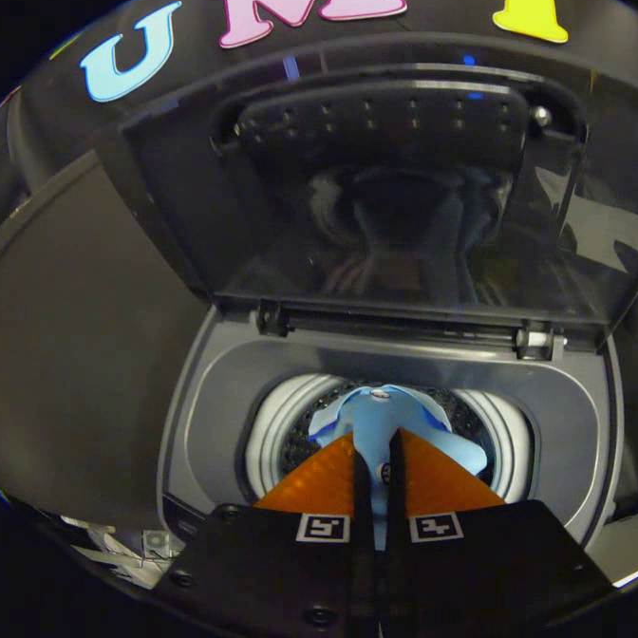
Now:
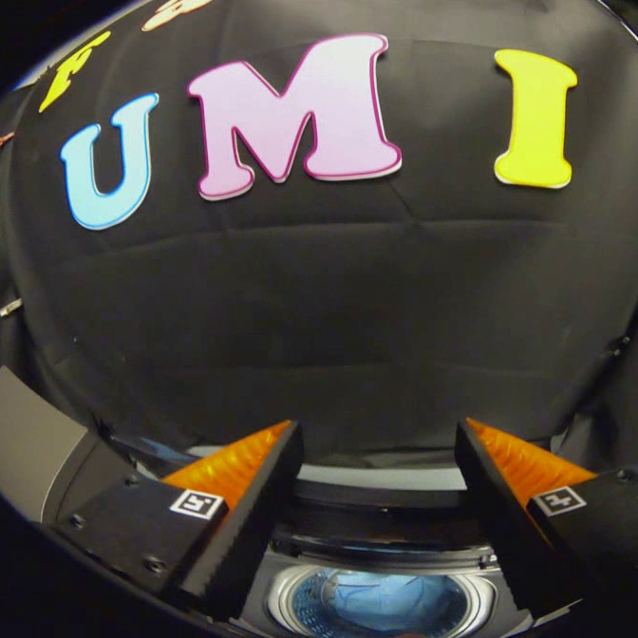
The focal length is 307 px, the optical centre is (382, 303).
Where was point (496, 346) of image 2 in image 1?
hidden
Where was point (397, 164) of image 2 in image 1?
[403, 8]
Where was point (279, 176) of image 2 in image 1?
[296, 21]
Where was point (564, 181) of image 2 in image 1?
[562, 39]
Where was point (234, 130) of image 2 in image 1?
[255, 2]
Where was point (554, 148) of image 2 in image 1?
[548, 16]
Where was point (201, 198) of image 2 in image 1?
[221, 49]
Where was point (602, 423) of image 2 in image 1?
hidden
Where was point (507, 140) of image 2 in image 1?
[502, 3]
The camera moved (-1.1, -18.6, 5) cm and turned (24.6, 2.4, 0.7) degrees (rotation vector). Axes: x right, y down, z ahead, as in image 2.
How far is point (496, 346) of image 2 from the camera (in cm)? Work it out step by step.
Match in image 1: hidden, so can't triangulate
Estimated depth ≈ 64.2 cm
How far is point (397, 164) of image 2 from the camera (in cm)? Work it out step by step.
Match in image 1: (403, 8)
Lens distortion: too large to triangulate
Estimated depth ≈ 44.7 cm
